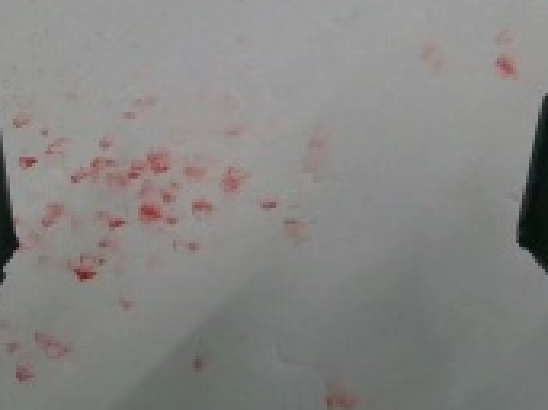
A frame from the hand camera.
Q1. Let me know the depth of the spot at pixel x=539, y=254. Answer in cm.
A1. The camera is 9.7 cm from the spot at pixel x=539, y=254.

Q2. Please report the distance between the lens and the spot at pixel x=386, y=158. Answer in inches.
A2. Estimated at 5.4 in.

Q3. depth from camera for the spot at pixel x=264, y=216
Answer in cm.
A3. Looks like 13.4 cm.

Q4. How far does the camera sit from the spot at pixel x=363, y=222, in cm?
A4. Depth: 13.0 cm.

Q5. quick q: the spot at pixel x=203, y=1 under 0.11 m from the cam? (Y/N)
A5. N.

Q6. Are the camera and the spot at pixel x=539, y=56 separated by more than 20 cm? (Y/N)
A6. N.

